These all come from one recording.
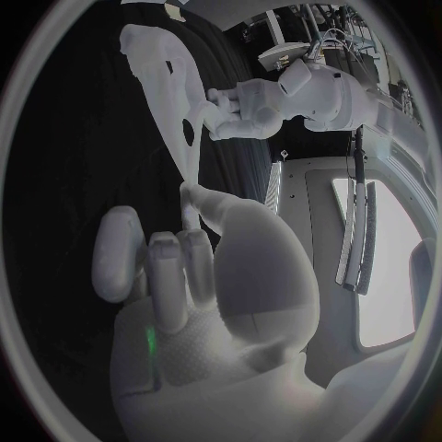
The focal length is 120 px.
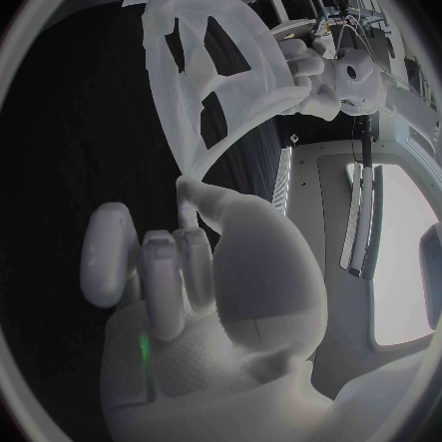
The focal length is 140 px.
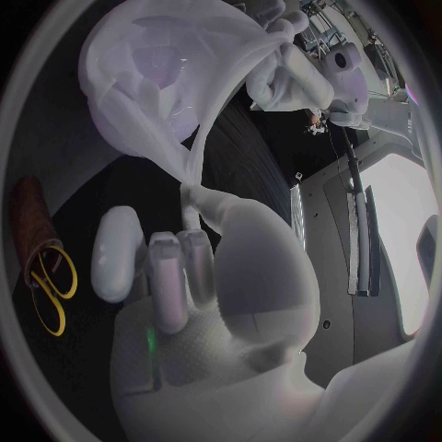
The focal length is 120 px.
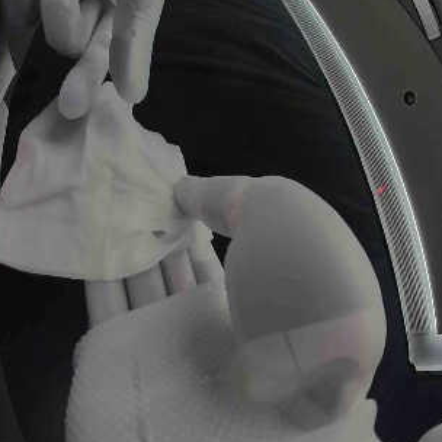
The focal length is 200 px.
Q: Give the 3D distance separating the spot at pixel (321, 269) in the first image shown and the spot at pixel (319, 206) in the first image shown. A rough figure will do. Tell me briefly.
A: Close to 3 ft.
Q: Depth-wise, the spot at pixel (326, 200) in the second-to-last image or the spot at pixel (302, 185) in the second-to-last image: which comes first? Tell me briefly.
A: It looks like the spot at pixel (326, 200) in the second-to-last image is nearer.
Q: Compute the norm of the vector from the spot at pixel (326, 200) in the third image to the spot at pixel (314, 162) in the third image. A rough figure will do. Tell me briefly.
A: approx 3 ft
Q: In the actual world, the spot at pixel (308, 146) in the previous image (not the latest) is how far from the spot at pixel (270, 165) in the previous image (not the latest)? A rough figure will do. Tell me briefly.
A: My estimate is 4 ft.
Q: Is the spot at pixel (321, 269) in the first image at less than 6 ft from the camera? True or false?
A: True
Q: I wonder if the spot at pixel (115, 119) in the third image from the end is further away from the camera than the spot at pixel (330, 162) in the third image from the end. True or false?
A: False
